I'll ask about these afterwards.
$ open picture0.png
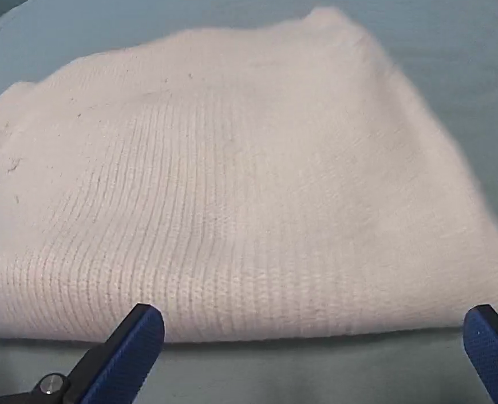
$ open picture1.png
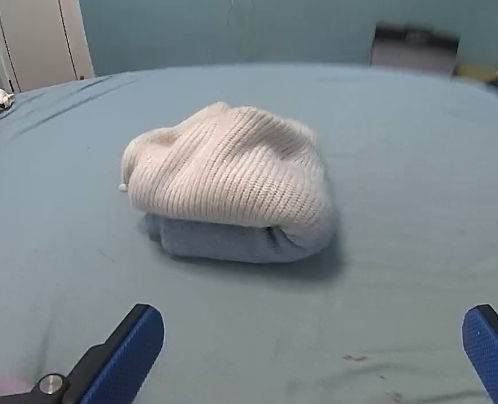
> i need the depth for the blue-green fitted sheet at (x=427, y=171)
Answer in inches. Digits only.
22.1
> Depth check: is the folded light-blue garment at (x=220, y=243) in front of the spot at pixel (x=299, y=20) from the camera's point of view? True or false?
True
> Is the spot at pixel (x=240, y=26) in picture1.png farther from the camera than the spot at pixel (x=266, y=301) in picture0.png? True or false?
True
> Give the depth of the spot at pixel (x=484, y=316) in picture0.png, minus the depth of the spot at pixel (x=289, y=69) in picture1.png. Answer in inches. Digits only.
-32.5
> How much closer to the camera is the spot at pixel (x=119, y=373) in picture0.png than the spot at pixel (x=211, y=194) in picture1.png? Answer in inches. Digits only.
11.8
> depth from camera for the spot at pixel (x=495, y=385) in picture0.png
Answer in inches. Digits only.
2.9
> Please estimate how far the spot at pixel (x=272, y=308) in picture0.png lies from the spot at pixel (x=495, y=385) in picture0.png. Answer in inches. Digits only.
4.0
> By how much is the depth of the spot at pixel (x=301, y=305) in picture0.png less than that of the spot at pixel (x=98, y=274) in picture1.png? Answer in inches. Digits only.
11.9
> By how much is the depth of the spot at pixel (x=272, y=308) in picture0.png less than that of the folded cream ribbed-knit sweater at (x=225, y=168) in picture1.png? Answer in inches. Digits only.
9.3
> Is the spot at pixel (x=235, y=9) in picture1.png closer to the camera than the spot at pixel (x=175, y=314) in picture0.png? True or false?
False
